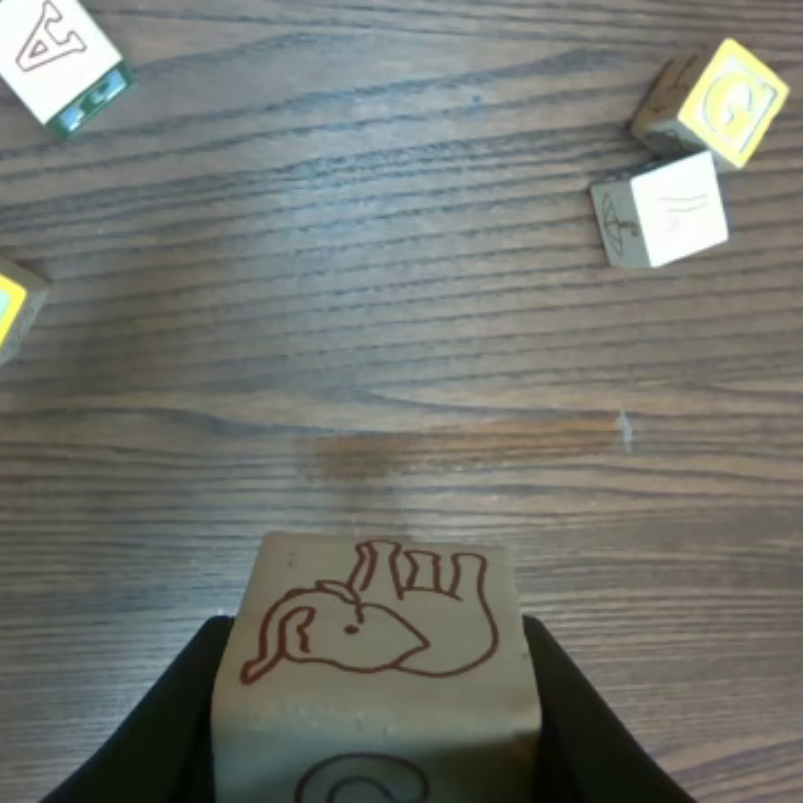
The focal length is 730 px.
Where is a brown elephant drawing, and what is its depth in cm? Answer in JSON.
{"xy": [393, 621], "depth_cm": 7.9}
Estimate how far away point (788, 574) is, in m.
0.310
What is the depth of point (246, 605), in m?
0.081
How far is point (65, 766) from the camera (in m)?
0.276
